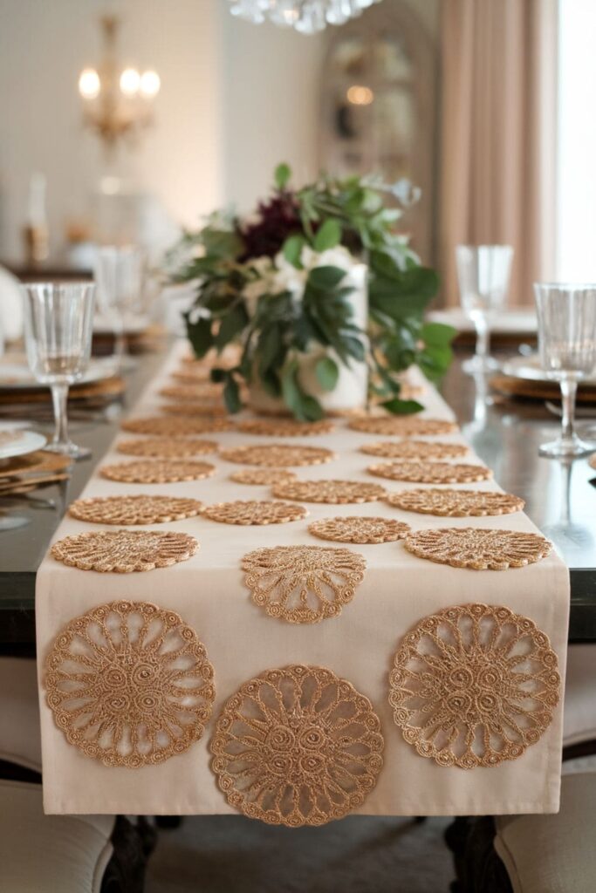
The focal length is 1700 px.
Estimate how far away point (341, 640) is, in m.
1.218
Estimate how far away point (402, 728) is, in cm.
121.6
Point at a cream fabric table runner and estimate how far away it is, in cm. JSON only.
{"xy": [304, 643], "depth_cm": 121.8}
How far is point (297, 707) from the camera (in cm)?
122.2
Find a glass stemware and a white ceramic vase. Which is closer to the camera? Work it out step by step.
Glass stemware: pixel (60, 344), depth ≈ 158.5 cm
White ceramic vase: pixel (309, 360), depth ≈ 177.5 cm
Compare the depths: 158.5 < 177.5
Closer to the camera: glass stemware
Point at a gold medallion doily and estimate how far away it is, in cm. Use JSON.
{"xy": [297, 746], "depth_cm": 122.3}
